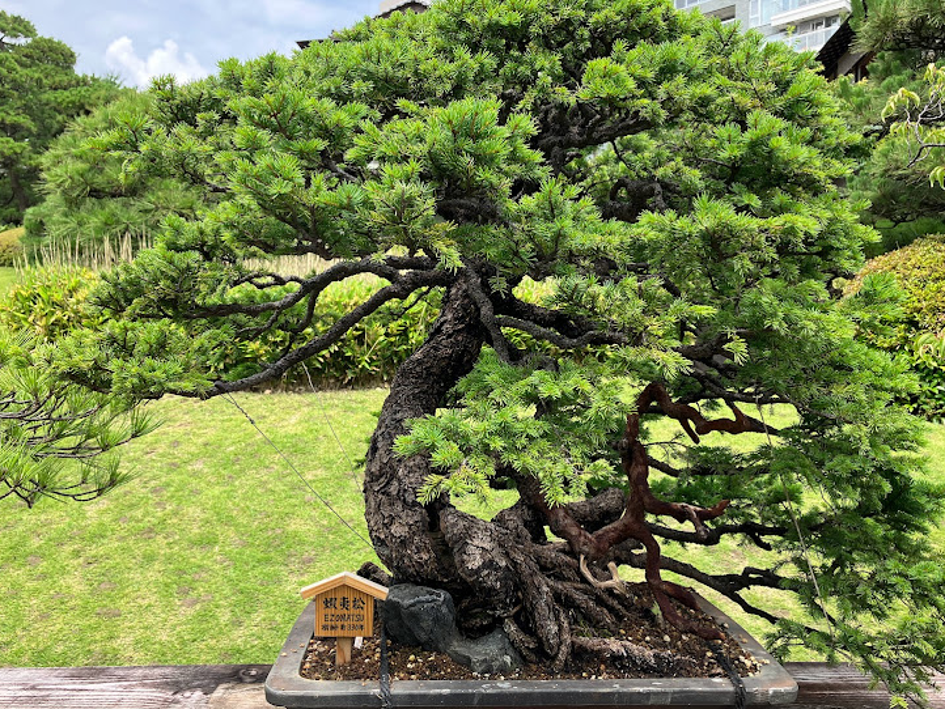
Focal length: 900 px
Q: How much distance separates the camera from the spot at (690, 69)?
A: 4.2 ft
Q: Please determine how far apart the spot at (512, 77) and the pot rim at (528, 691) are.
A: 2.8 ft
Q: Is the pot rim at (528, 691) in excess of 3 ft from the lens?
A: yes
Q: Guess how far the spot at (823, 380) is from the lens.
A: 4.0 ft
